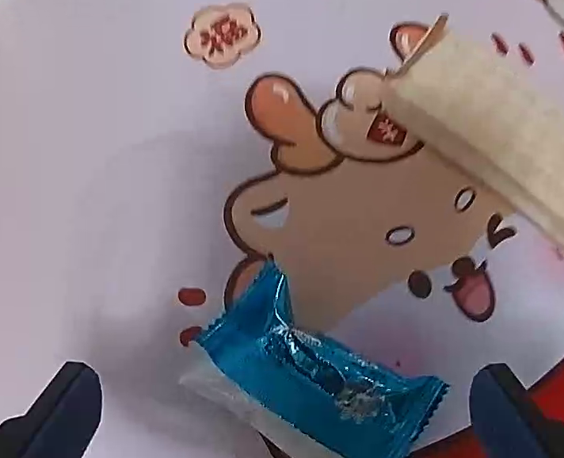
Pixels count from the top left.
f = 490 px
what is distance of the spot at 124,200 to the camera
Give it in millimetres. About 183 mm
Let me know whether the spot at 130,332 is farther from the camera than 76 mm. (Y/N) Y
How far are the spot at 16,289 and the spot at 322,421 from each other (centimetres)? About 12.6 cm
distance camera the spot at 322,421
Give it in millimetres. About 138 mm
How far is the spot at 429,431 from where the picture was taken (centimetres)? About 15.3 cm
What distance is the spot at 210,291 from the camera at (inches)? About 6.7 in
